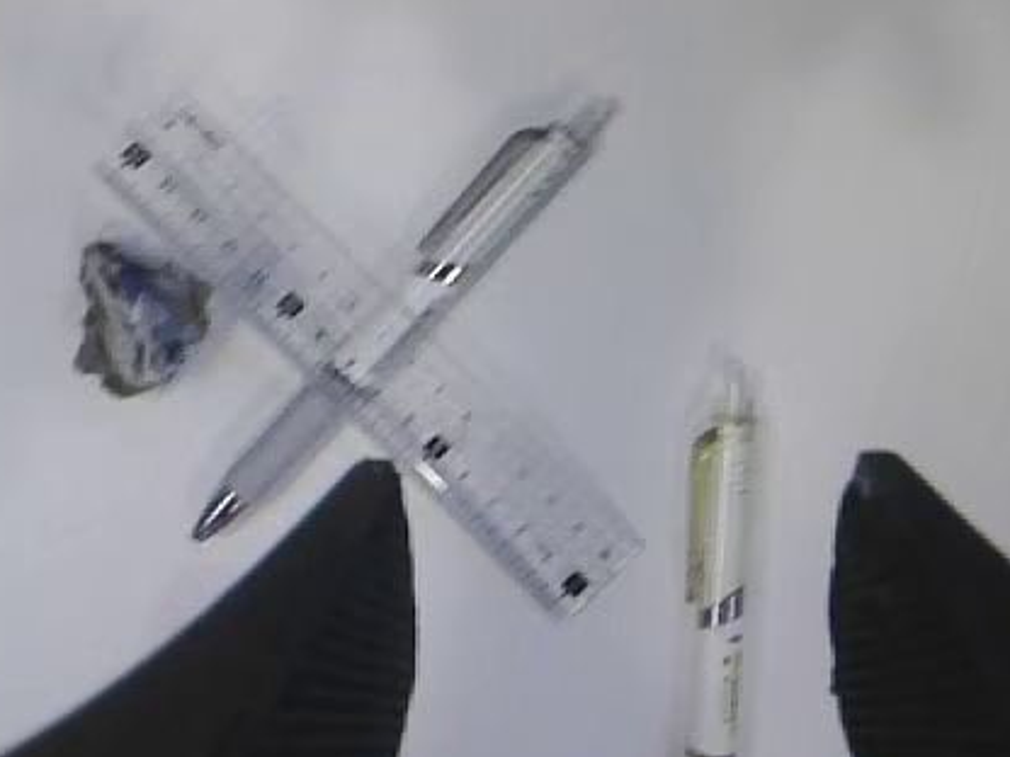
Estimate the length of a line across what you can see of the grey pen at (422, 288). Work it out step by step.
True size ~ 14.6 cm
Opposite edges: (197, 539), (590, 102)
Size in the image = sqrt((590 - 197)**2 + (539 - 102)**2) = 588 px
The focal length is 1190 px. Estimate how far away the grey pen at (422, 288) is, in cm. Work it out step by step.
Distance = focal length * true size / size in the image = 1190 * 14.6 / 588 = 29.5 cm
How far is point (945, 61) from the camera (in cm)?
31.3
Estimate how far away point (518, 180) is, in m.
0.300
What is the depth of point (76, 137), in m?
0.304
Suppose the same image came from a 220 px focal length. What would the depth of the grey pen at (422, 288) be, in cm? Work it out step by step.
Distance = focal length * true size / size in the image = 220 * 14.6 / 588 = 5.5 cm
